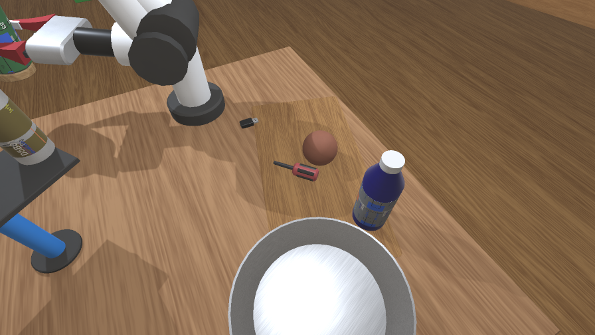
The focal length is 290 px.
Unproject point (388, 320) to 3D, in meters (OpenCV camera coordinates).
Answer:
(0.125, 0.209, 0.394)

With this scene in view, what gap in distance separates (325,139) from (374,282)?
0.25 metres

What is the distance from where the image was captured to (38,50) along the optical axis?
1.477 feet

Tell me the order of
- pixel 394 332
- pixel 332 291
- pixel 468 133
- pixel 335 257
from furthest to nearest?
1. pixel 468 133
2. pixel 335 257
3. pixel 332 291
4. pixel 394 332

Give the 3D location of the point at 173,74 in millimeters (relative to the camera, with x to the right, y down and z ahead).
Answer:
(-219, -164, 512)

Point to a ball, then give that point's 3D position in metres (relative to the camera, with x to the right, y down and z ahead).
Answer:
(319,147), at (0.040, -0.035, 0.514)

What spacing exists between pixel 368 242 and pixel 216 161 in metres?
0.33

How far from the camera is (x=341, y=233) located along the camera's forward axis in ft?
1.47

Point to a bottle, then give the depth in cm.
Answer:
(379, 191), 39.5 cm

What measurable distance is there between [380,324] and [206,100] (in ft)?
1.72

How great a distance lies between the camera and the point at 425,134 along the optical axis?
173.3cm

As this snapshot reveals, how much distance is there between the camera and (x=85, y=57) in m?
2.19

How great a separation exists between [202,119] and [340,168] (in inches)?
12.19

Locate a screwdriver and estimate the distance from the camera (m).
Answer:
(301, 170), 0.526 m

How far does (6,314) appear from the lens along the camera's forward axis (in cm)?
40.3

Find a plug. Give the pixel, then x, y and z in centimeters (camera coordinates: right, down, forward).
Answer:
(248,122), at (-10.6, -9.6, 62.0)

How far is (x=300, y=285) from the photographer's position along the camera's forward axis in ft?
1.39

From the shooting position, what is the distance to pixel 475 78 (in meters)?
2.07

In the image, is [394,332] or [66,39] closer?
[394,332]

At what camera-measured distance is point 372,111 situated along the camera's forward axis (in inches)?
72.98

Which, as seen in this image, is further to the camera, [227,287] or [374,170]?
[227,287]
